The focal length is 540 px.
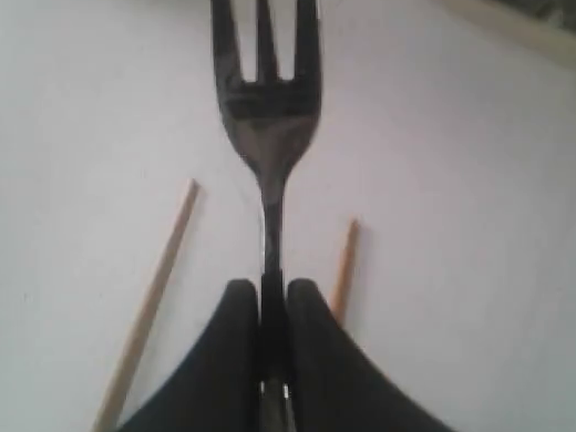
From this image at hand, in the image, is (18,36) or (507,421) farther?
(18,36)

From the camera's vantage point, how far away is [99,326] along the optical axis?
1.022ft

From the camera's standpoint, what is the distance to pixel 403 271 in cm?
30.5

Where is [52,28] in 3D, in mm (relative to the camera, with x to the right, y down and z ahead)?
(-157, -125, 358)

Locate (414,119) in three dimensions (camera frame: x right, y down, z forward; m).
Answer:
(0.074, -0.057, 0.323)

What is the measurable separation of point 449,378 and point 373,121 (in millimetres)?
148

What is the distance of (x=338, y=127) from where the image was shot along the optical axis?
326mm

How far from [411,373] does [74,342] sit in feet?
0.617

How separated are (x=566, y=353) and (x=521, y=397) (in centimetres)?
3.2

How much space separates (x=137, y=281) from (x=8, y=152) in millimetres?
123

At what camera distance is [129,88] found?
0.343 meters

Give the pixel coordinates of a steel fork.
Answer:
[268,109]

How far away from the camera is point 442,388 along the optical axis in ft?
0.951

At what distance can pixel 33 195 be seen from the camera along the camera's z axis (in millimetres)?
334

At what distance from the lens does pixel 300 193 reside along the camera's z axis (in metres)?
0.319

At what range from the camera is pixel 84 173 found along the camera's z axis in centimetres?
33.4
